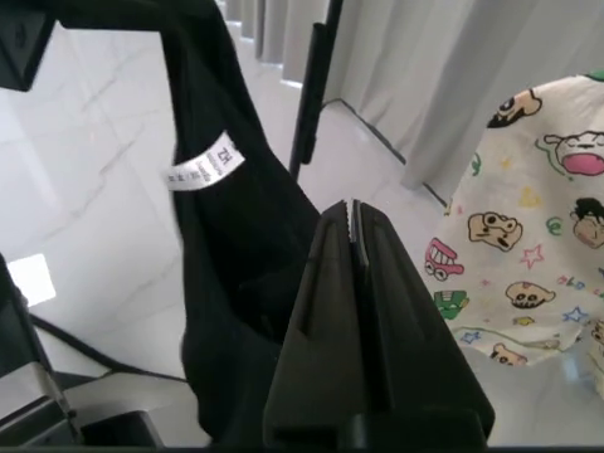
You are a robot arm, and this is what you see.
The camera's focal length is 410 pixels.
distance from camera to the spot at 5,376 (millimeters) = 498
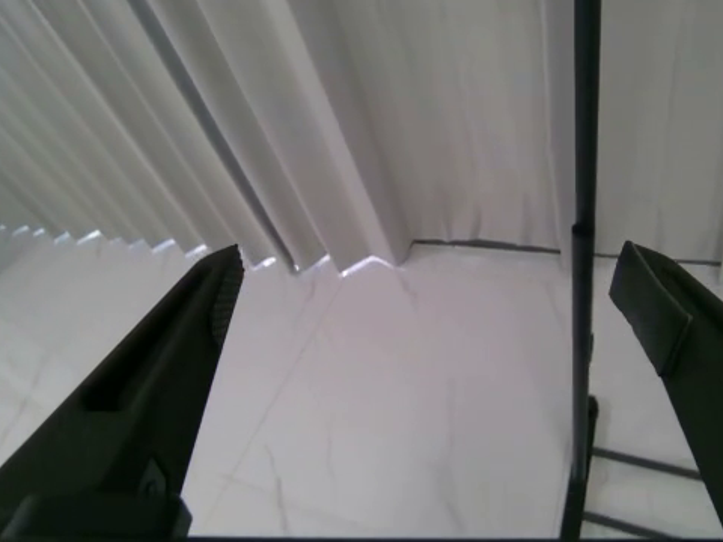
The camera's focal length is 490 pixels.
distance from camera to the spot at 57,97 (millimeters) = 1674
